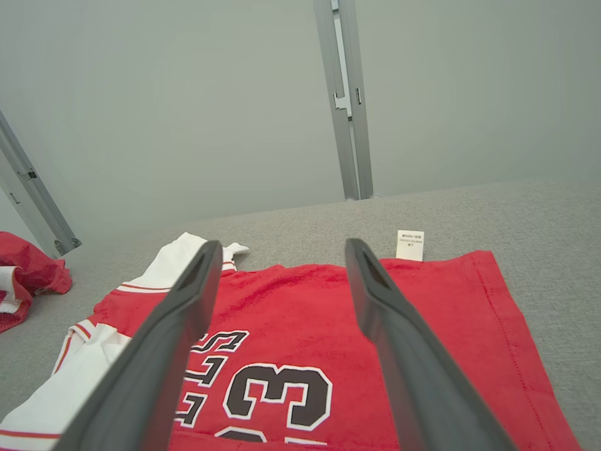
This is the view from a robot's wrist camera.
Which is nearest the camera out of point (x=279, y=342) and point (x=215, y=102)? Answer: point (x=279, y=342)
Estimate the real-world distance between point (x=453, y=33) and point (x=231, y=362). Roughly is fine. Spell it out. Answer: seventy-two centimetres
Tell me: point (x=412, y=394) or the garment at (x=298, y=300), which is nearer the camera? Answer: point (x=412, y=394)
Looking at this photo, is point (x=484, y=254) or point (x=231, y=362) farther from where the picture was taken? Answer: point (x=484, y=254)
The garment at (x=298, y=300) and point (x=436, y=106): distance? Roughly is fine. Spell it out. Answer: fifty-nine centimetres
